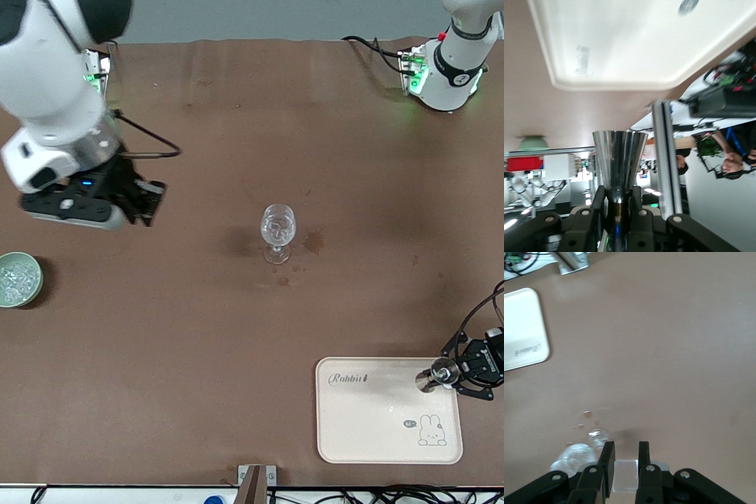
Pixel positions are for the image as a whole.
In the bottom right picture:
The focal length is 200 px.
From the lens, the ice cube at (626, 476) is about 5.7 in away.
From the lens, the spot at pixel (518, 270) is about 24.0 in away.
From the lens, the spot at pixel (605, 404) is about 23.1 in away.
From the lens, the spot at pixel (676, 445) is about 21.9 in away.
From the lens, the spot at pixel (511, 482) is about 26.0 in away.
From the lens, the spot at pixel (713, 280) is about 20.2 in away.
